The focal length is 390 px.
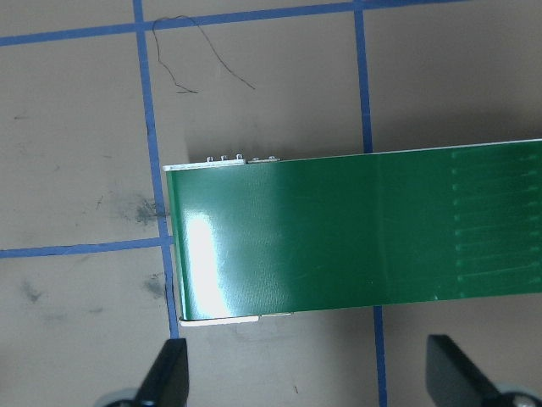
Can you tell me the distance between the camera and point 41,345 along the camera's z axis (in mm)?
471

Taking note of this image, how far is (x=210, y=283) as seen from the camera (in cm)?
39.0

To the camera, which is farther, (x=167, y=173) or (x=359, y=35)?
(x=359, y=35)

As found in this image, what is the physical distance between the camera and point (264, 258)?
388mm

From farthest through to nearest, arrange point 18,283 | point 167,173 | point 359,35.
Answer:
point 18,283 → point 359,35 → point 167,173

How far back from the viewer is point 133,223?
1.495ft

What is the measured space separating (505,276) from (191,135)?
1.185 feet

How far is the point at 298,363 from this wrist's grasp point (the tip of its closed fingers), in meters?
0.337

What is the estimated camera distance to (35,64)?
0.439 metres

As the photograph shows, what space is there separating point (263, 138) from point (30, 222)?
0.290 meters

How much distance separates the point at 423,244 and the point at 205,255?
215mm

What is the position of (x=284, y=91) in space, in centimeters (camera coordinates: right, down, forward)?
(1.1, -12.5, 44.0)

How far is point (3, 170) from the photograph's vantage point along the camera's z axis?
45.1cm

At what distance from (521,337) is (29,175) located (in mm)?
607

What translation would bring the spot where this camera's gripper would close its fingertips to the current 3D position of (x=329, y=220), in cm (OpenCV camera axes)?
(4.1, -4.2, 22.4)

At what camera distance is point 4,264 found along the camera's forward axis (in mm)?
462

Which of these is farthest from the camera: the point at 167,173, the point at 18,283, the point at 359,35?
the point at 18,283

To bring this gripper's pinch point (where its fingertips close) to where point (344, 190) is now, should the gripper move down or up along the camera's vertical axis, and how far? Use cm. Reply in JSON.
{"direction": "up", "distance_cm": 7.1}

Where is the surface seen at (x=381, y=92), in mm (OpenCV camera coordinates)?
(120, -123, 439)

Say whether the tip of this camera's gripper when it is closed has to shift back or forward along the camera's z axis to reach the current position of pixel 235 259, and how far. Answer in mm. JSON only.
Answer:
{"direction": "forward", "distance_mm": 228}

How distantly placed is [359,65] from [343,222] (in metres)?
0.182

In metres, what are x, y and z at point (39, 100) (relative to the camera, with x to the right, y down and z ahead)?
(-0.267, -0.116, 0.443)

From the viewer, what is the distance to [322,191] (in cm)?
38.2

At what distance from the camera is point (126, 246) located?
0.458 meters

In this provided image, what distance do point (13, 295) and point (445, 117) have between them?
1.785ft

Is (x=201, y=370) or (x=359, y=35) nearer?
(x=359, y=35)

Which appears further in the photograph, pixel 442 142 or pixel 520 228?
pixel 442 142
